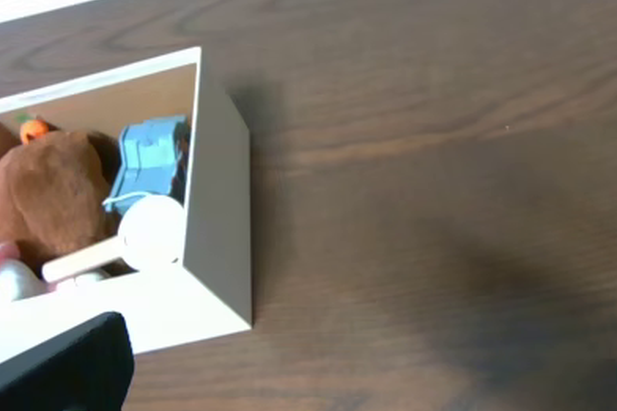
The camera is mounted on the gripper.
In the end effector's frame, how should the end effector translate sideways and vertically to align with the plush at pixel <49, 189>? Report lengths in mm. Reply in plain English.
The sideways and vertical offset from the gripper's axis to the plush at pixel <49, 189> is 224 mm to the left and 84 mm down.
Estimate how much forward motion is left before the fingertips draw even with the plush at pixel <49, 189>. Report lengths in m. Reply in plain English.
The approach depth from the fingertips to the plush at pixel <49, 189> is about 0.240 m.
